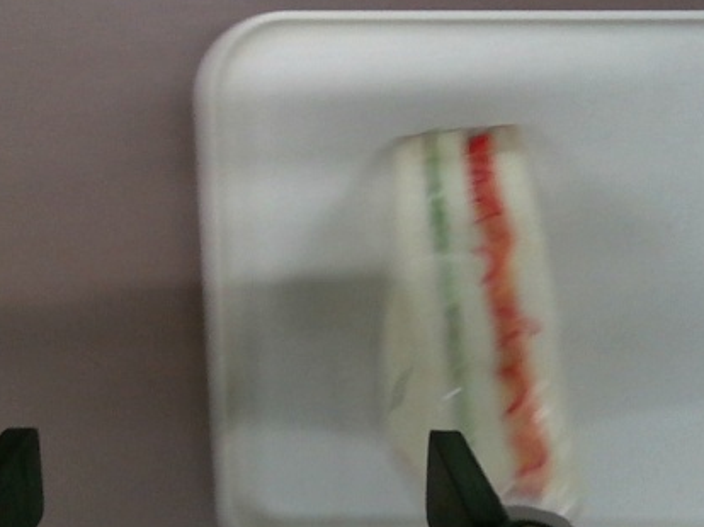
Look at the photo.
Q: The distance from the gripper fingertips to the sandwich @ (480, 305) is what? No need to be exact.
A: About 4 inches straight-line.
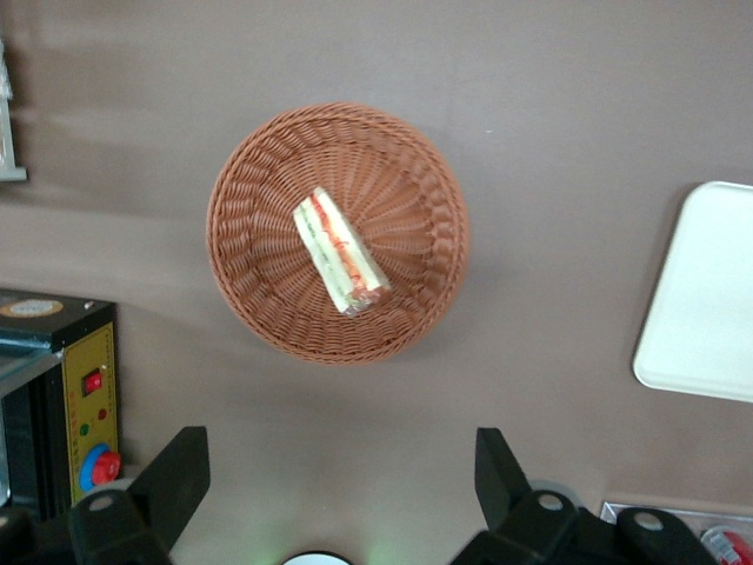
Q: The distance from the gripper fingertips to the round reddish-brown wicker basket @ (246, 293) is what? No need to be exact.
A: About 16 inches straight-line.
